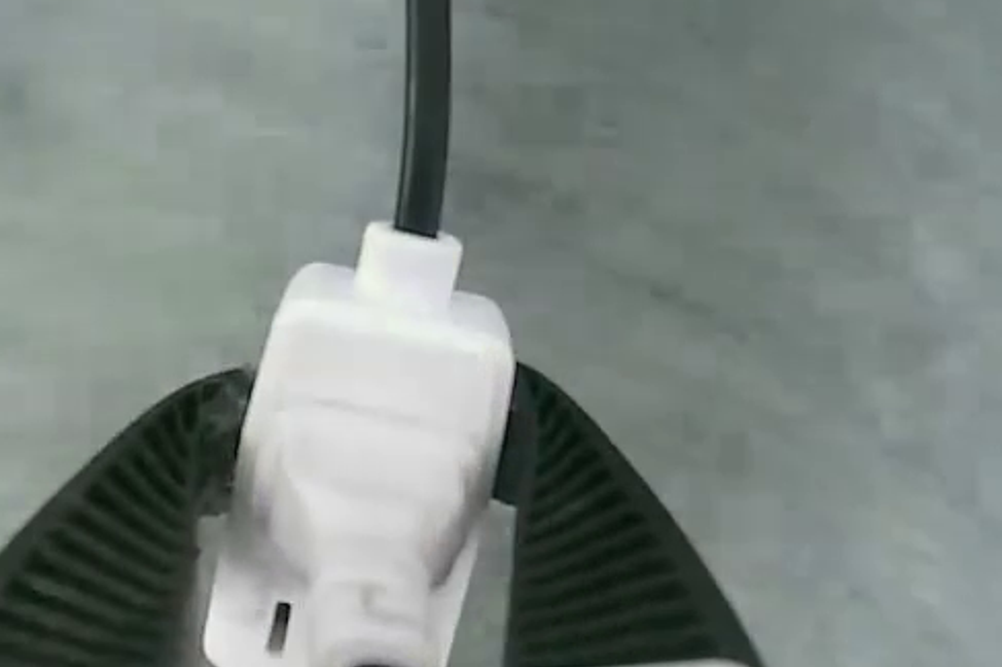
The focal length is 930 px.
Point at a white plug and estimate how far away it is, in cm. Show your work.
Pixel: (379, 400)
Edge pixels: (241, 435), (489, 484)
Size in pixels = sqrt((489 - 241)^2 + (484 - 435)^2) = 253 px
True size ≈ 3.2 cm
Distance = focal length * true size / size in pixels = 930 * 3.2 / 253 = 11.8 cm
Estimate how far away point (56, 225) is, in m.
0.190
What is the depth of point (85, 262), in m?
0.191
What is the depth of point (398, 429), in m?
0.116
